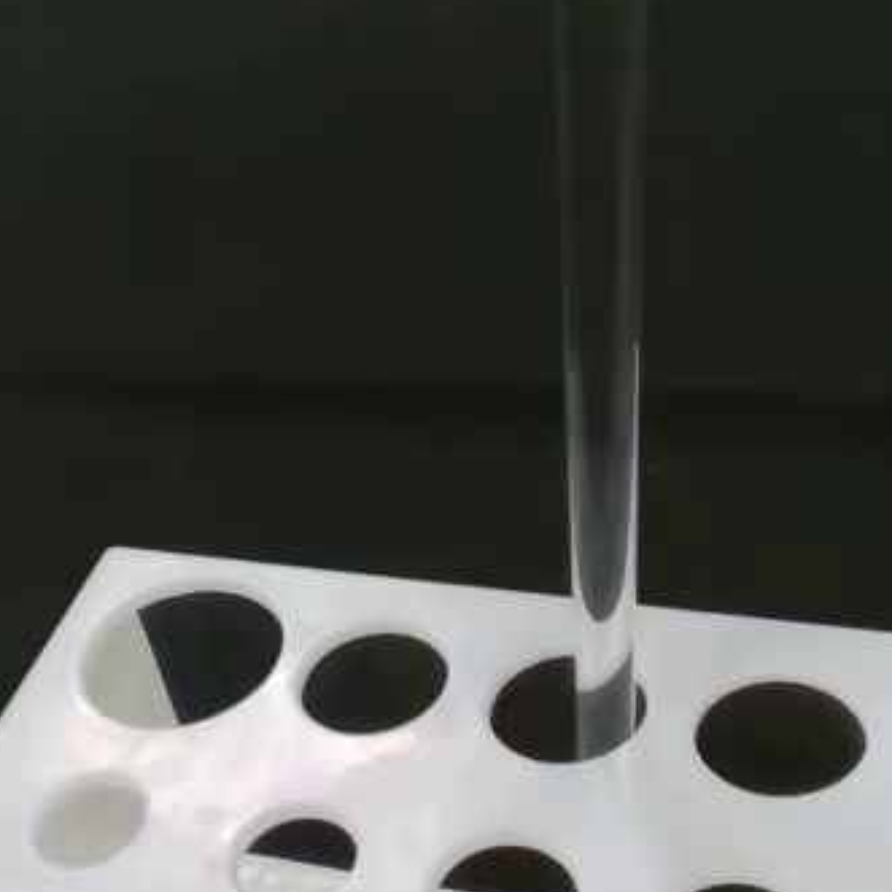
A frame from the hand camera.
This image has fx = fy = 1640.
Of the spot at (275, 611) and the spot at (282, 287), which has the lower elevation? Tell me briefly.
The spot at (282, 287) is lower.

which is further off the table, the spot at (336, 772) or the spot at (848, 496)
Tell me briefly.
The spot at (336, 772) is higher.

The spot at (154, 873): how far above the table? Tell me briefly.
It's 8.9 centimetres up.

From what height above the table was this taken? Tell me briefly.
It's 25.7 centimetres up.

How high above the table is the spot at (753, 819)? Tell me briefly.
Its height is 9.0 centimetres.

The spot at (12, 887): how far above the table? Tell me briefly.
Its height is 8.9 centimetres.

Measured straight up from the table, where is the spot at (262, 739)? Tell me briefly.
It's 8.9 centimetres up.

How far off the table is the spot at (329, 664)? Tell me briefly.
It's 8.6 centimetres up.

